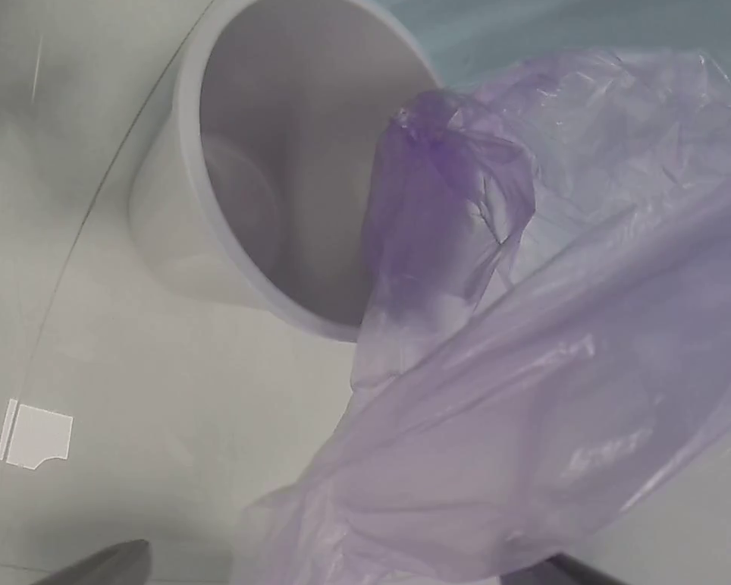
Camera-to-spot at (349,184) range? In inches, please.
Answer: 15.1 inches
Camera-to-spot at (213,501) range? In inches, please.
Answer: 15.5 inches
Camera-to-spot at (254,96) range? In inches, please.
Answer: 12.7 inches
